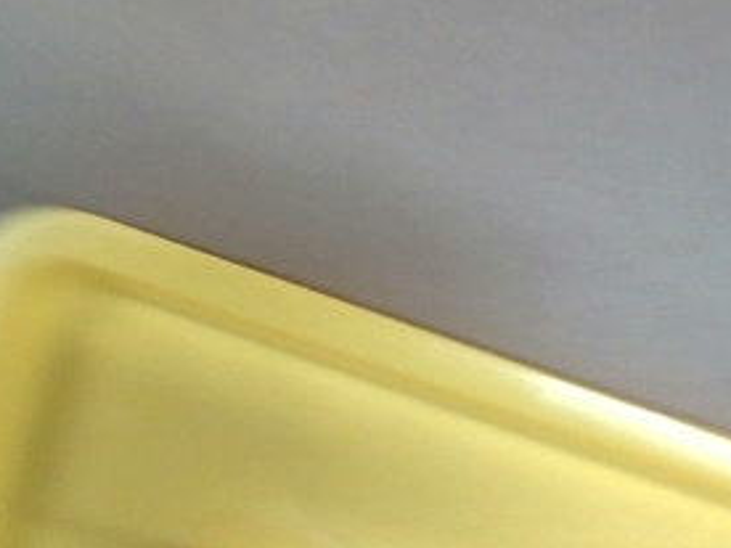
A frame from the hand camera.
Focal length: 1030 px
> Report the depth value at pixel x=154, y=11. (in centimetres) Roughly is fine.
33
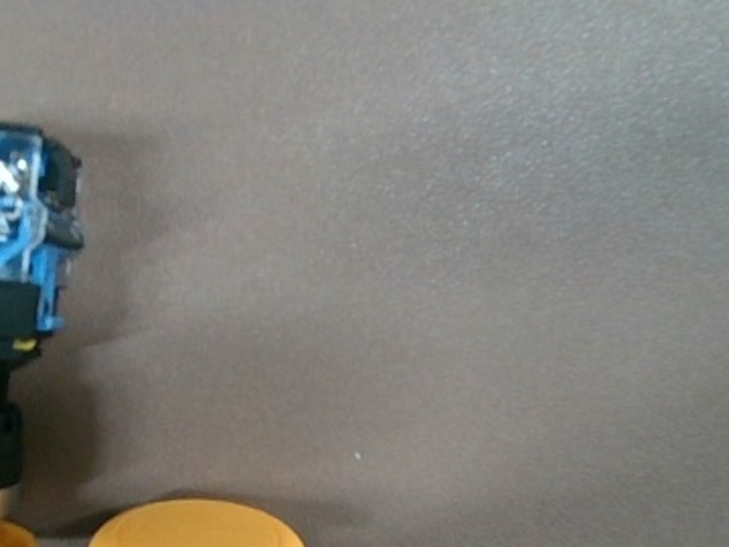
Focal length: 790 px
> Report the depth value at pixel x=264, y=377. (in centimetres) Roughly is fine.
15
